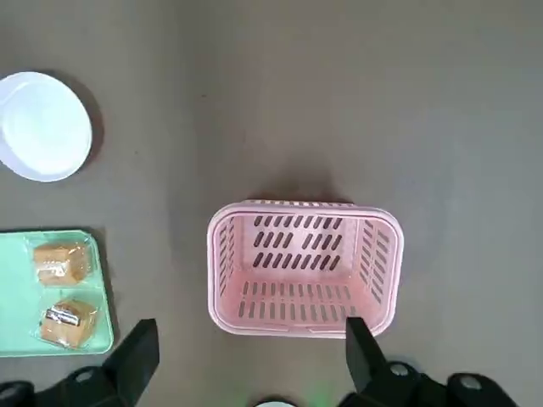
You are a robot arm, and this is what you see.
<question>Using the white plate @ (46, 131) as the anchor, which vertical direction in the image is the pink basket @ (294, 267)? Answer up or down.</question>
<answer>down</answer>
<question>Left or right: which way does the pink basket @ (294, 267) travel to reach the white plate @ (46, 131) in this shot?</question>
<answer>left</answer>
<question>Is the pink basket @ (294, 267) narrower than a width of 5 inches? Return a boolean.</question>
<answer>False</answer>
